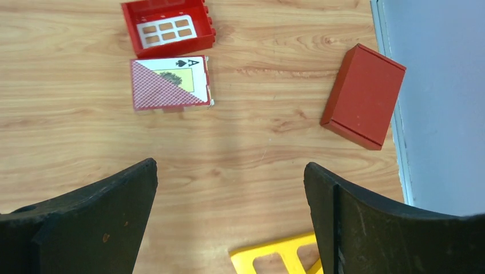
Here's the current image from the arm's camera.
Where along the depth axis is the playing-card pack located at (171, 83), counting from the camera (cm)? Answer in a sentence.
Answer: The playing-card pack located at (171, 83) sits 29.5 cm from the camera.
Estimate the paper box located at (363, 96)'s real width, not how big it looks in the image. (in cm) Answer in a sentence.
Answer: The real width of the paper box located at (363, 96) is roughly 8.7 cm.
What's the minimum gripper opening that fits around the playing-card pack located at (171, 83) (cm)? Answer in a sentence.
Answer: The estimated width of the playing-card pack located at (171, 83) is 6.2 cm.
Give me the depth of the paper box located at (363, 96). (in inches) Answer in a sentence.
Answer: Relative to the camera, the paper box located at (363, 96) sits at a depth of 13.0 in.
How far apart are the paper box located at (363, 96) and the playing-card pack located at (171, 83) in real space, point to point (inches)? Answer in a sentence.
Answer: From the paper box located at (363, 96) to the playing-card pack located at (171, 83) it is 9.9 in.
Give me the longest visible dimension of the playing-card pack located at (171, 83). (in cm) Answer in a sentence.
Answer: The physical length of the playing-card pack located at (171, 83) comes to roughly 8.8 cm.
